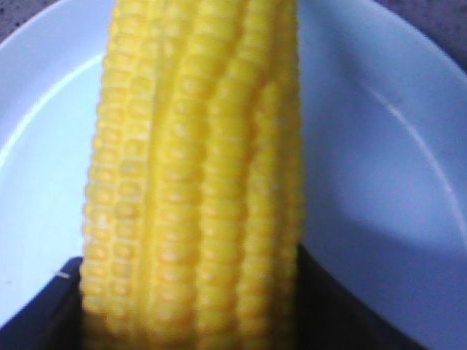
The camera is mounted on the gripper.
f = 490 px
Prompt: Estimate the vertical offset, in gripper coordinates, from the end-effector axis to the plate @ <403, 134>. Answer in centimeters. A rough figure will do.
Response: The gripper should go 3 centimeters up.

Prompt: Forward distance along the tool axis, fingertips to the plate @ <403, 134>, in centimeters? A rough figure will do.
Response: Looks like 3 centimeters.

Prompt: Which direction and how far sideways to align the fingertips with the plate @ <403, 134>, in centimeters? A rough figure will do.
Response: Just about 6 centimeters right.

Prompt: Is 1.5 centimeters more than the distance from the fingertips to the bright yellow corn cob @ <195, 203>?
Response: no

